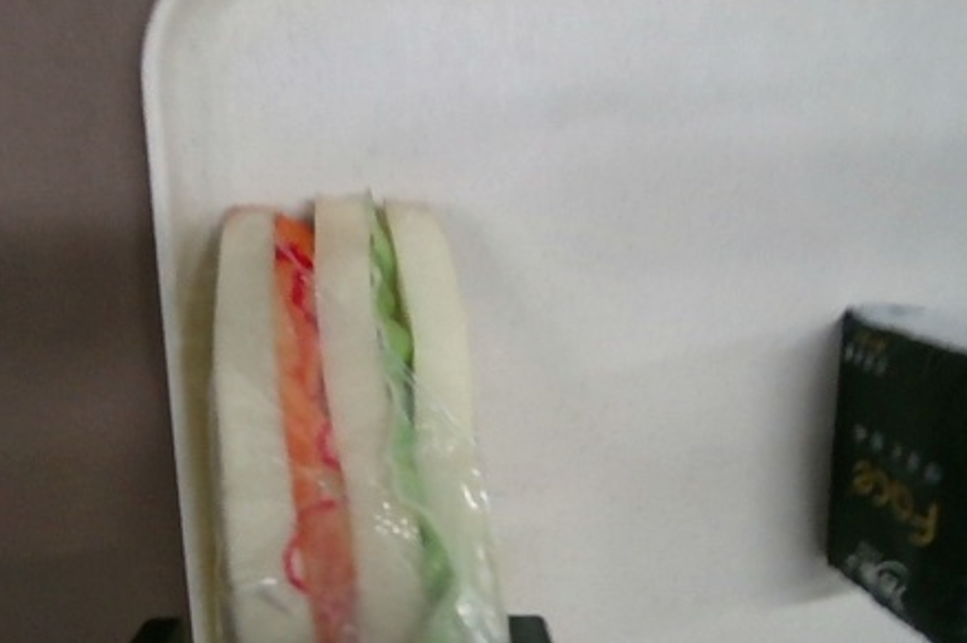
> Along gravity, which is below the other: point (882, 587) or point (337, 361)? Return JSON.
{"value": "point (882, 587)"}
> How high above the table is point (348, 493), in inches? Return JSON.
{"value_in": 2.8}
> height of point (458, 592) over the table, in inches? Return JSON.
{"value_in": 3.2}
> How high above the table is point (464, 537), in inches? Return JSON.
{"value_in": 3.0}
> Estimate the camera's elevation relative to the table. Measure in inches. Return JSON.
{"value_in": 8.0}
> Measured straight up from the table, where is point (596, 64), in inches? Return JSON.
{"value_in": 0.0}
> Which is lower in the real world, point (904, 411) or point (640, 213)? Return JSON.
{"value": "point (640, 213)"}
